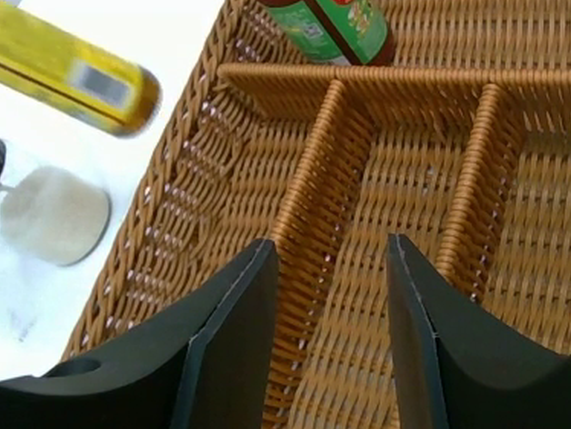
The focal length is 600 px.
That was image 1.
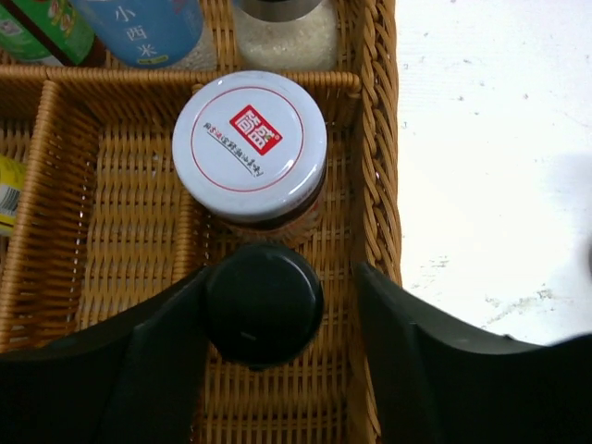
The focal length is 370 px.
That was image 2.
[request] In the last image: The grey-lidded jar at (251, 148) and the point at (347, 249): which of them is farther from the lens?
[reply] point at (347, 249)
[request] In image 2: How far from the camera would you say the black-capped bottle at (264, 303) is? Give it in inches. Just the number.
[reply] 4.6
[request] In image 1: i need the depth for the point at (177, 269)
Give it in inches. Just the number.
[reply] 14.4
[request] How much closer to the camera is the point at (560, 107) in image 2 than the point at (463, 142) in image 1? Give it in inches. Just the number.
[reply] 2.4
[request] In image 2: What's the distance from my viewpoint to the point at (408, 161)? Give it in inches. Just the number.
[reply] 9.6
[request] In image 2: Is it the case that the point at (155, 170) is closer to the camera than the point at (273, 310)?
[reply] No.
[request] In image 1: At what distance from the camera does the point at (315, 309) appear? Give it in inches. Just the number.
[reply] 12.4
